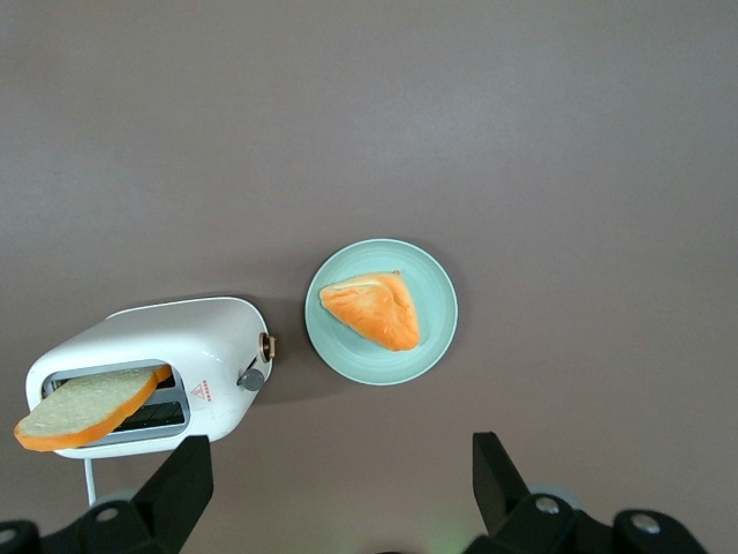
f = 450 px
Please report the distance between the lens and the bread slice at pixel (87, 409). About 16.3 inches
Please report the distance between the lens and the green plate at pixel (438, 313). About 23.5 inches
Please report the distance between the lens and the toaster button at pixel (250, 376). About 18.5 inches
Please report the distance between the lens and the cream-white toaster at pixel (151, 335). About 18.3 inches
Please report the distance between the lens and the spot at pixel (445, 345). About 23.5 inches
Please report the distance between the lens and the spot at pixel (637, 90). About 21.5 inches
